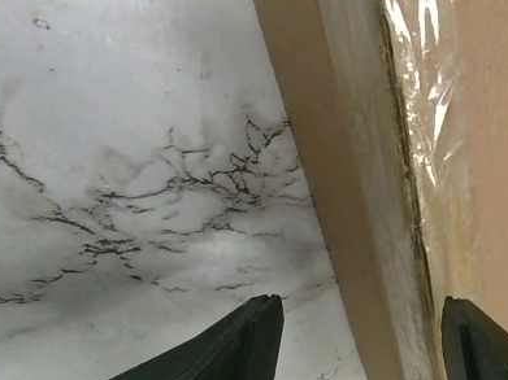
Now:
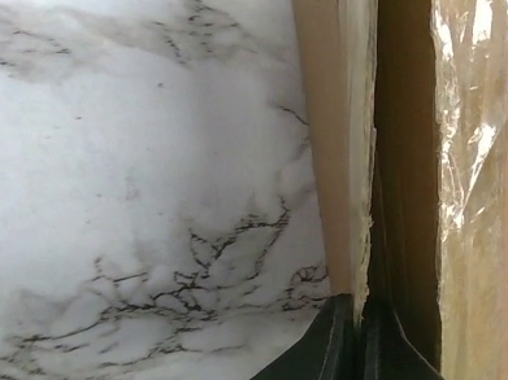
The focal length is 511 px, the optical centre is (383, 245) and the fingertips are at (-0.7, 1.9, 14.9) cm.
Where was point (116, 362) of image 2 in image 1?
[175, 230]
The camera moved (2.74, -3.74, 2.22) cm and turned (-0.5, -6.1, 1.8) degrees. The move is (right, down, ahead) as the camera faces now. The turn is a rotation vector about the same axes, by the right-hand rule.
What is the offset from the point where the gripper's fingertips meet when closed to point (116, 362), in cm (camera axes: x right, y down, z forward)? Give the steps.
Same point in image 1: (175, 230)
Lens distortion: small
Without the rotation = (175, 230) rotated by (0.5, 6.1, -1.8) degrees = (236, 232)
Shift in y = 232 - 362 = -130 px
Pixels from centre = 232 - 245 = -13 px
Depth = (focal length * move down - pixels from centre * move ahead) / shift = (511 * (-3.74) - (-13) * 2.22) / (-130) = (-1911.14 - (-28.86)) / (-130) = -1882.28 / (-130) = 14.5 cm
Right of the camera = (x - centre x) * depth / focal length = (116 - 383) * 14.5 / 511 = -7.6 cm
Down from the camera = (y - centre y) * depth / focal length = (362 - 245) * 14.5 / 511 = 3.3 cm
From the fingertips = (right, down, depth) - fingertips = (-7.6, 3.3, 14.5) - (-0.7, 1.9, 14.9) = (-6.9, 1.4, -0.4) cm
Between the fingers? no
